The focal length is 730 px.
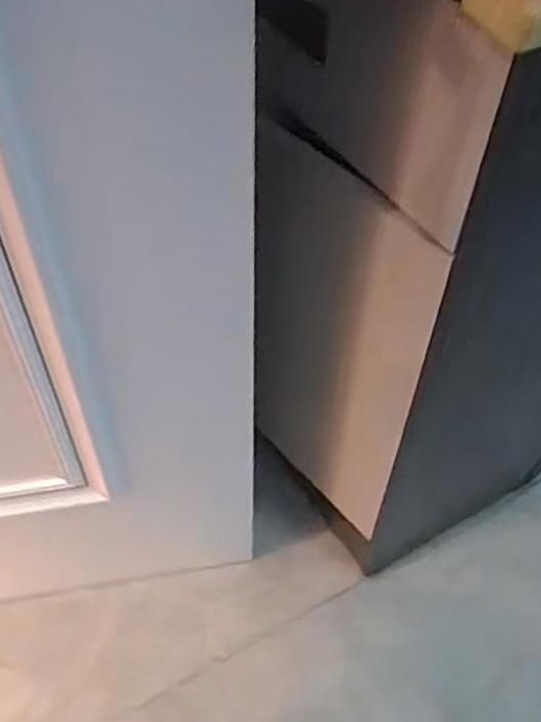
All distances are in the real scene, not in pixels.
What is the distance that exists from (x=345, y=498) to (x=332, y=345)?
26.3cm

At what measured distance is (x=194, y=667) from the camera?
1040mm

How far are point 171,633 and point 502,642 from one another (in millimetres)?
491

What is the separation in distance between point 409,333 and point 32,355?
46.8 cm

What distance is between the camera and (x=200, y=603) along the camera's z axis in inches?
43.37

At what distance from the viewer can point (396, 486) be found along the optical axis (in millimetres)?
1102

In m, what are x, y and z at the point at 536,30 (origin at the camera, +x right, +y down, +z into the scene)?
(0.163, -0.203, 0.467)

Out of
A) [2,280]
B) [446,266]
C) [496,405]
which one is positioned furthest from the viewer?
[496,405]

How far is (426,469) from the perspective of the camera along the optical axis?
1081mm

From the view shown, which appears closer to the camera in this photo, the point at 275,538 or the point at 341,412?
the point at 341,412

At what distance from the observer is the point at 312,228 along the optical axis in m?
0.848

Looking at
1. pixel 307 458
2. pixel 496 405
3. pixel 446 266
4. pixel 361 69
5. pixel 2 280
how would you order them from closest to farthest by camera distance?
pixel 2 280 < pixel 361 69 < pixel 446 266 < pixel 496 405 < pixel 307 458

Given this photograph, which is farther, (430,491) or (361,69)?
(430,491)

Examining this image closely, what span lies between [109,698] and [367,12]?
90.8 centimetres

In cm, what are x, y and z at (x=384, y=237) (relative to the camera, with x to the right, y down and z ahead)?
(12.2, -13.2, 80.1)

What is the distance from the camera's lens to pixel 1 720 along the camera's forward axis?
979 mm

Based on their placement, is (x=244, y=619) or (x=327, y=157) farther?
(x=244, y=619)

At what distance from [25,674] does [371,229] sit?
2.566 ft

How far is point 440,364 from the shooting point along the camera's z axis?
95.8cm

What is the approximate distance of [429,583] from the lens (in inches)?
44.66

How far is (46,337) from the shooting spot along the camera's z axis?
26.41 inches

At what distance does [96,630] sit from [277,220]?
0.655 m

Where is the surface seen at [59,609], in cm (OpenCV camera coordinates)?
(-31.9, 37.6, 107.9)
